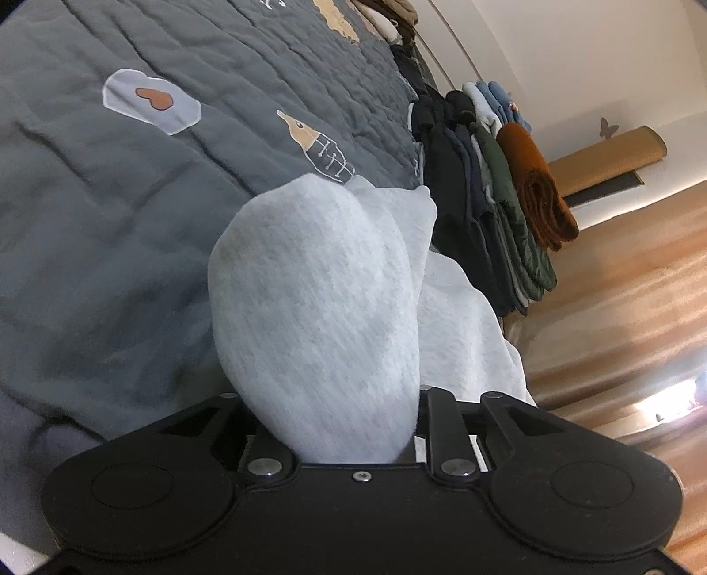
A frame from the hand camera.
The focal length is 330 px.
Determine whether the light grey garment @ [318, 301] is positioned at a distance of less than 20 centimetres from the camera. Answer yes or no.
Yes
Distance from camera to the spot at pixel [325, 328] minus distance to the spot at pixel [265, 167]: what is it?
-12.9 centimetres
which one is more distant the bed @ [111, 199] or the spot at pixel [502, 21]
The spot at pixel [502, 21]
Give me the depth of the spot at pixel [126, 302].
10.6 centimetres
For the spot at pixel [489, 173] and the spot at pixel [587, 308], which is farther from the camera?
The spot at pixel [587, 308]
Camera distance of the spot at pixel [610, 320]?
102.4 centimetres
